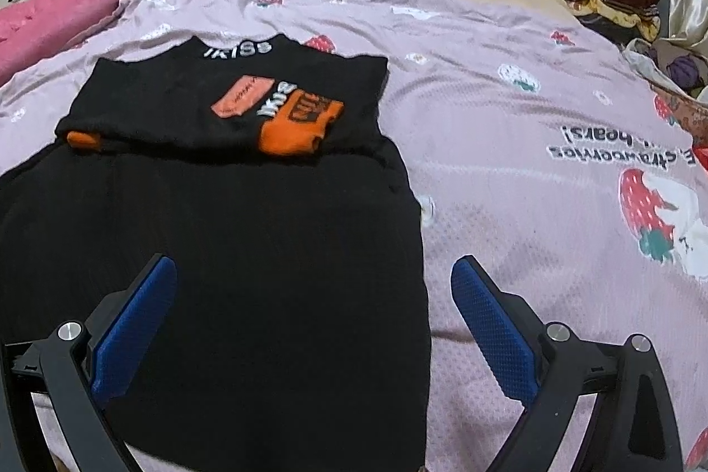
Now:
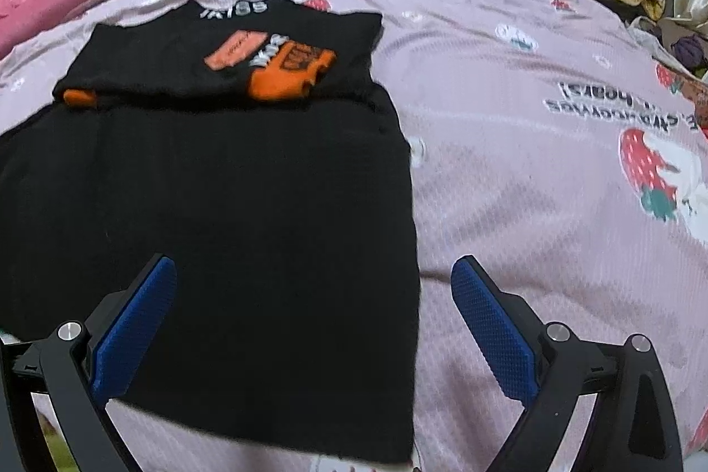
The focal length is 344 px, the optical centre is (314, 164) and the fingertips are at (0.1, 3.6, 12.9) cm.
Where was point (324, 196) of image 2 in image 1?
[339, 260]
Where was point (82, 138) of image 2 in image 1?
[87, 185]
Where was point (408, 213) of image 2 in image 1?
[419, 275]
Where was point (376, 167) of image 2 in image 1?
[388, 229]
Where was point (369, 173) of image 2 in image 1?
[382, 237]
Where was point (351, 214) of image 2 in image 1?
[365, 279]
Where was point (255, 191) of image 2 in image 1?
[270, 254]
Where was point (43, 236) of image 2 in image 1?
[53, 289]
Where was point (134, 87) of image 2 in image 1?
[140, 134]
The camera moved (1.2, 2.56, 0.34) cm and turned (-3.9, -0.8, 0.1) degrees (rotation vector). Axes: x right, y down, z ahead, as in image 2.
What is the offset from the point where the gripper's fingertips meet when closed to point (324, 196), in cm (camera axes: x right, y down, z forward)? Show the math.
In image 1: (339, 260)
Lens distortion: too large to triangulate
Depth ≈ 20.4 cm
Right of the camera = (x - centre x) * depth / focal length = (324 - 314) * 20.4 / 344 = 0.6 cm
Down from the camera = (y - centre y) * depth / focal length = (196 - 164) * 20.4 / 344 = 1.9 cm
Offset = (right, down, depth) - fingertips = (0.6, 1.9, 20.4) - (0.1, 3.6, 12.9) = (0.5, -1.7, 7.5) cm
Between the fingers? no
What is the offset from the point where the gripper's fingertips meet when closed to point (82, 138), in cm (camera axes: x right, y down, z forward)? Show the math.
In image 1: (87, 185)
Lens distortion: too large to triangulate
Depth ≈ 26.5 cm
Right of the camera ≈ -21.4 cm
Down from the camera ≈ -2.4 cm
Offset = (right, down, depth) - fingertips = (-21.4, -2.4, 26.5) - (0.1, 3.6, 12.9) = (-21.5, -6.0, 13.6) cm
Between the fingers? no
